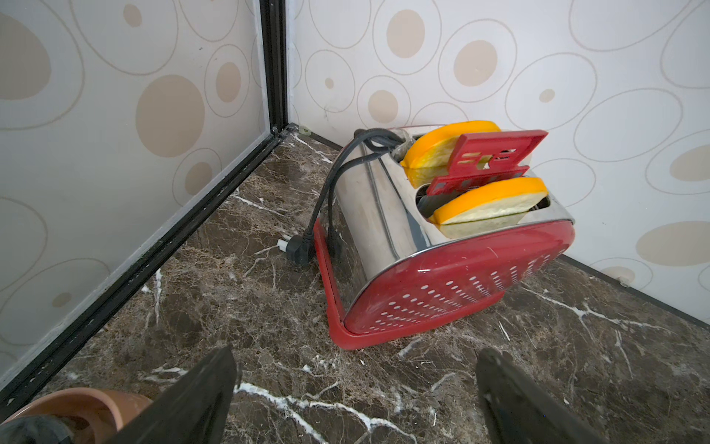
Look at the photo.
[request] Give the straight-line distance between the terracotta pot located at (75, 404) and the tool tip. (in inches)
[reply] Around 9.0 inches, I'd say.
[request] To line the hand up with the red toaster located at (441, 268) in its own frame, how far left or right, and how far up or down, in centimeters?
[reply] You'd move 6.9 centimeters to the right and 2.9 centimeters down.
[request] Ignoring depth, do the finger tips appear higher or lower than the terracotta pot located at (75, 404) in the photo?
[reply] The finger tips are higher in the photo.
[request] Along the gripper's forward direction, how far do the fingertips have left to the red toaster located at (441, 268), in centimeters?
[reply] That'd be 9.3 centimeters.
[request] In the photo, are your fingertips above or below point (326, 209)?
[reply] The fingertips appear below point (326, 209) in the photo.
